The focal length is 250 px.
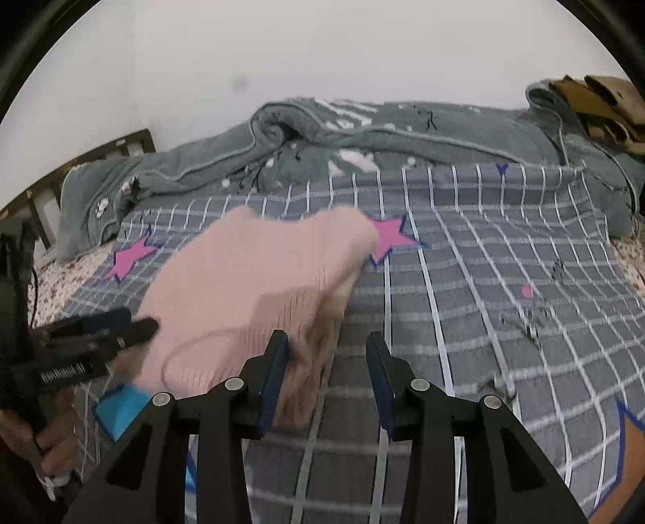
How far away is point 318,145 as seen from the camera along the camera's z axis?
436 millimetres

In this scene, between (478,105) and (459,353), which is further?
(478,105)

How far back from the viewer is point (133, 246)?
0.413 metres

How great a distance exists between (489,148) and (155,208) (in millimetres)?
704

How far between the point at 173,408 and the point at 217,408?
0.016 meters

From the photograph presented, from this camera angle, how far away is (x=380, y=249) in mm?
306

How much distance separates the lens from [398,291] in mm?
238

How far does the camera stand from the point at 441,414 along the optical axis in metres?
0.061

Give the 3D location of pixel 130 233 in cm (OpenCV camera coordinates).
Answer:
(-46.3, -9.7, 44.2)

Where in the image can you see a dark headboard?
(98, 154)

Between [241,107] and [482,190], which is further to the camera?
[241,107]

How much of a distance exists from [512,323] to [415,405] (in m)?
0.157

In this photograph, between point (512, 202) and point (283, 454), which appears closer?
point (283, 454)

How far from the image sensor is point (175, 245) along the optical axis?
38.8 centimetres

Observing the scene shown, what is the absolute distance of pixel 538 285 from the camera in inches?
7.84

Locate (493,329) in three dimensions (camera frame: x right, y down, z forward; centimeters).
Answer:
(13.4, 4.4, 16.5)

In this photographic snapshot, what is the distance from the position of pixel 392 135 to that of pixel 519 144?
0.852 ft

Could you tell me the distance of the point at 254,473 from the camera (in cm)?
11.0
